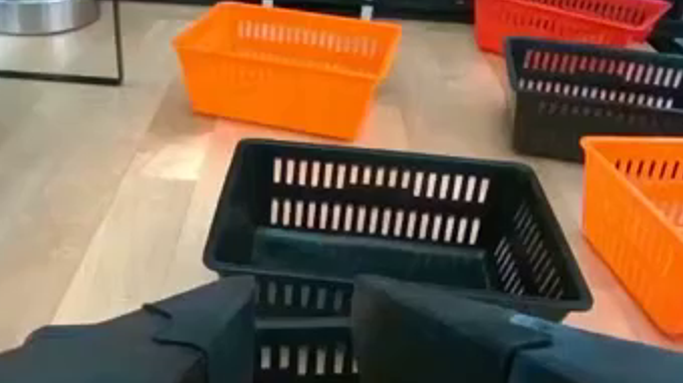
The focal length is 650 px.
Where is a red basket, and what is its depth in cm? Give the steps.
Position in the image: (529, 5)
Endpoints: (475, 14), (668, 2)
Apparent size = sqrt((668 - 475)^2 + (14 - 2)^2) = 193 px
Physical size ≈ 20.0 cm
Depth = focal length * physical size / apparent size = 650 * 20.0 / 193 = 67.4 cm
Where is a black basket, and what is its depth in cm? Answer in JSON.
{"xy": [559, 75], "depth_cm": 55.8}
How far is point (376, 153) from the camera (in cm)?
36.6
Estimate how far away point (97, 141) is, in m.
0.492
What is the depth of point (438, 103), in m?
0.583
